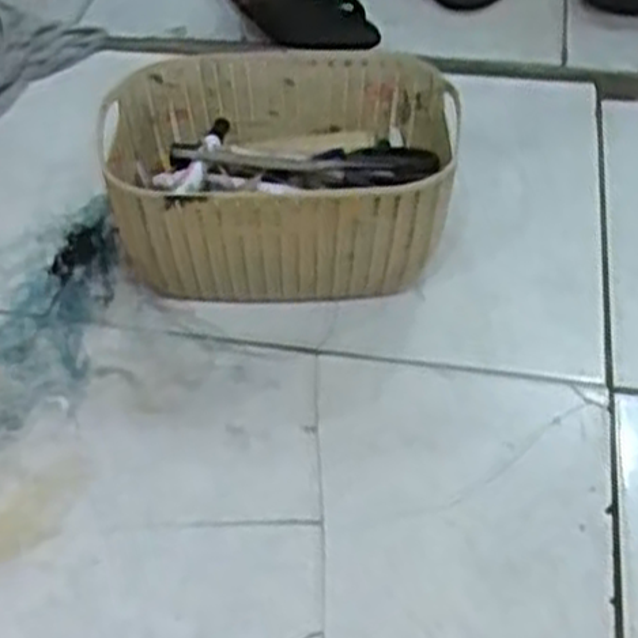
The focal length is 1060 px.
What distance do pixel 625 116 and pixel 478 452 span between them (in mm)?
403

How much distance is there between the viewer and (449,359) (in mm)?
729

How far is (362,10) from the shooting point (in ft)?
3.86

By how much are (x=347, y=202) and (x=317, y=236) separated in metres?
0.04

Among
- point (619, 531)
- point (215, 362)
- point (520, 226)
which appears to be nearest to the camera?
point (619, 531)

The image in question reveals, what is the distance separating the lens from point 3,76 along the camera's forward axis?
99.1 cm

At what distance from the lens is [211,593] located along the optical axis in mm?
607

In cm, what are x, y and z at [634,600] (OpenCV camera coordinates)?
(17.1, 15.2, 59.4)

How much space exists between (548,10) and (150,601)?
2.956 feet

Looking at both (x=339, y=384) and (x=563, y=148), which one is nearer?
(x=339, y=384)

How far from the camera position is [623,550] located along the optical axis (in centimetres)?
61.9

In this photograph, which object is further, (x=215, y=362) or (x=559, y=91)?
(x=559, y=91)

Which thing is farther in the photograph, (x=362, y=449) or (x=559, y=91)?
(x=559, y=91)

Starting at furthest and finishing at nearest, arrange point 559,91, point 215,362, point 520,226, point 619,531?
point 559,91
point 520,226
point 215,362
point 619,531

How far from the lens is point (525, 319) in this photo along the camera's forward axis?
2.429 feet

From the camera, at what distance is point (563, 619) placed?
0.58 meters

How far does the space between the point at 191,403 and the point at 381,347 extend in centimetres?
13.8

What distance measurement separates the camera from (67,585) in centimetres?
61.6

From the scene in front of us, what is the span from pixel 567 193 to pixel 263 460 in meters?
0.34

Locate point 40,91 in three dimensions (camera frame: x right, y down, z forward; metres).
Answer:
(-0.273, -0.222, 1.011)

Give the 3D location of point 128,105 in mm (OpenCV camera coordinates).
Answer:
(-142, -160, 777)

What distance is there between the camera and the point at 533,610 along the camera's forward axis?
58.7 centimetres

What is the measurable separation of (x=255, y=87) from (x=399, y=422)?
296mm
